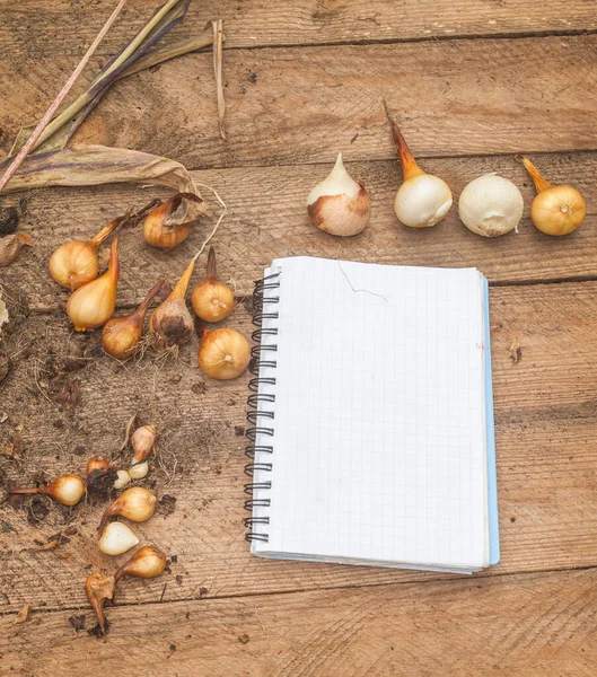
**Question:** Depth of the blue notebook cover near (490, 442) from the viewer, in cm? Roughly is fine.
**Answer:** 74

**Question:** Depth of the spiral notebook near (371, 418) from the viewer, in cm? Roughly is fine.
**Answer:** 74

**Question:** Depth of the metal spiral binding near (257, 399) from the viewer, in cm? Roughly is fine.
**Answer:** 74

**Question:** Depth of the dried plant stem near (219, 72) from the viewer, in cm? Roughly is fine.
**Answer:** 79

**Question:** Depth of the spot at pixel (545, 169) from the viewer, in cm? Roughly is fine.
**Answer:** 79

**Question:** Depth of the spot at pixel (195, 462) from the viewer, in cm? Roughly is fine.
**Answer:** 74

